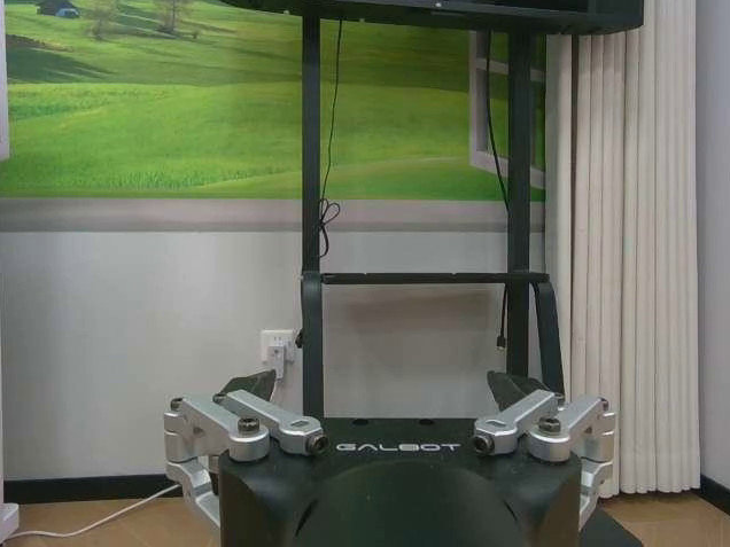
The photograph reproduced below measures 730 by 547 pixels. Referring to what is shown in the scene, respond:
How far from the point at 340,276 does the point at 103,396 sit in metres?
0.730

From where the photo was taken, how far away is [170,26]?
1108mm

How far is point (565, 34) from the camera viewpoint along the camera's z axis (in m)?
1.090

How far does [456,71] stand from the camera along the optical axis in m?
1.189

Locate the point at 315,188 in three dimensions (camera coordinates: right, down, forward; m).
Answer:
(-0.114, -0.193, 1.022)

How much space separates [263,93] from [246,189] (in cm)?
25.0

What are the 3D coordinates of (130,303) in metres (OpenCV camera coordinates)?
(-0.595, 0.076, 1.123)

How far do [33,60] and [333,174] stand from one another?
0.774 m

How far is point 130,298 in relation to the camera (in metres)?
1.123

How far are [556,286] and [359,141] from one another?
24.37 inches

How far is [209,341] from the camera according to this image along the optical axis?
1.148 m

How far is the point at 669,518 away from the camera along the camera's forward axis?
105.8 centimetres

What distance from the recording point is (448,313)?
121.4 centimetres

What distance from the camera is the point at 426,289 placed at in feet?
3.949

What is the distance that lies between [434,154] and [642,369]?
2.494 feet

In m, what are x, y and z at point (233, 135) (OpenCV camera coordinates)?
(-0.334, -0.350, 1.135)

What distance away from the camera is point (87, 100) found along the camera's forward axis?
1093 mm

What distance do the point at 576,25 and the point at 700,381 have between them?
93.4 cm
